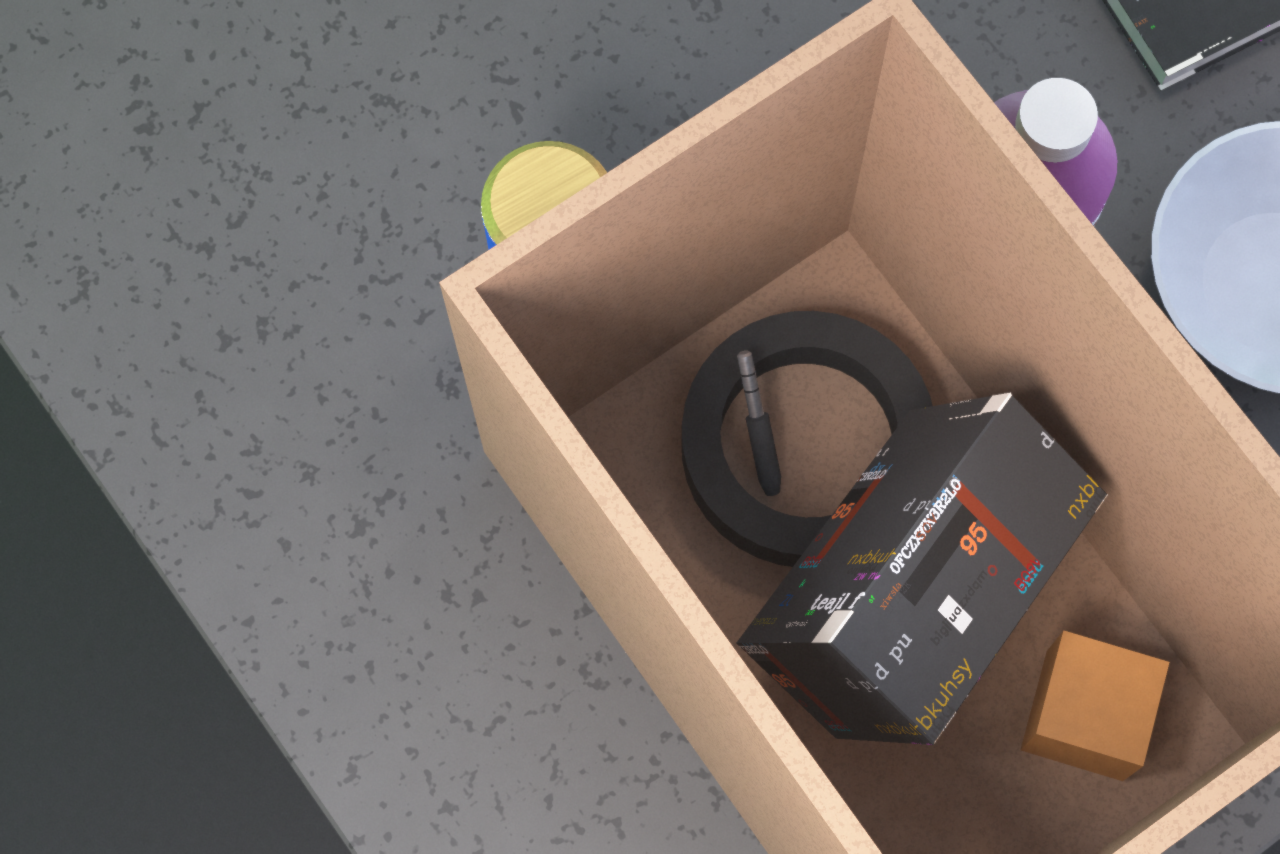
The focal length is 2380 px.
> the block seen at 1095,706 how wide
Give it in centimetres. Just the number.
4.9
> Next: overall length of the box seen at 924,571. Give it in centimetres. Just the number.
14.7
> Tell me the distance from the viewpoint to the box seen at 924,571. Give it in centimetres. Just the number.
89.9
